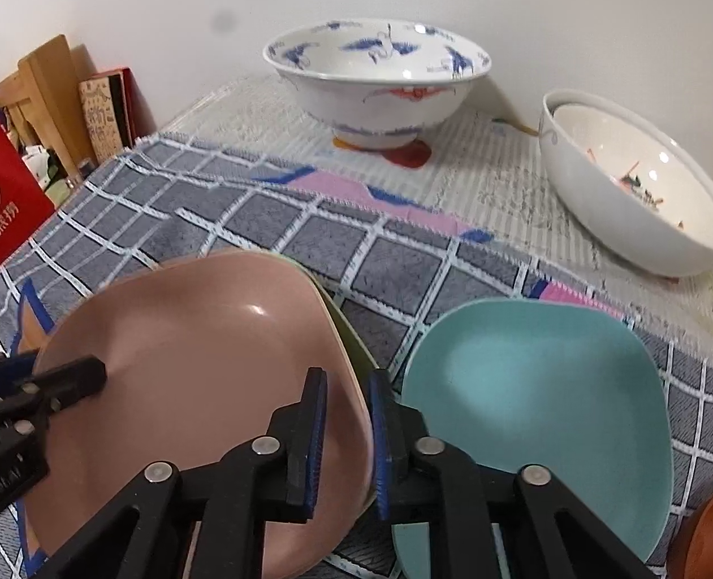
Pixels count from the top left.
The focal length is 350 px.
> Between the surface at [517, 489] and the surface at [299, 257], what's closest to the camera?
surface at [517, 489]
> Is it more than 20 cm from the camera to the surface at [485, 21]?
yep
> From the camera, how far is the surface at [563, 178], in centimeters? Round it.
20
> Distance of the surface at [299, 257] relative to the surface at [485, 21], in centimeters? Round it.
30
> Relative to the camera, is the surface at [206, 436] farther off than the surface at [299, 410]?
yep
